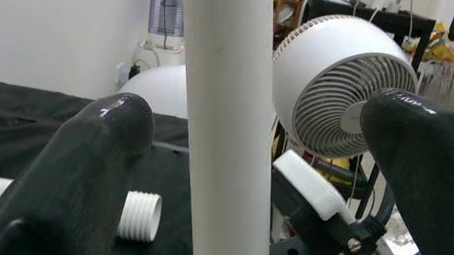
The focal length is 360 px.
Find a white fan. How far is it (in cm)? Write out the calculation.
Pixel: (319, 89)
Edges: (292, 135), (379, 29)
Apparent span = sqrt((379 - 292)^2 + (135 - 29)^2) = 137 px
Physical span ≈ 25.3 cm
Depth = focal length * physical span / apparent span = 360 * 25.3 / 137 = 66.5 cm
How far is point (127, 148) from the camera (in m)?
0.080
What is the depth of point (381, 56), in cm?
59.8
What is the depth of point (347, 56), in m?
0.595
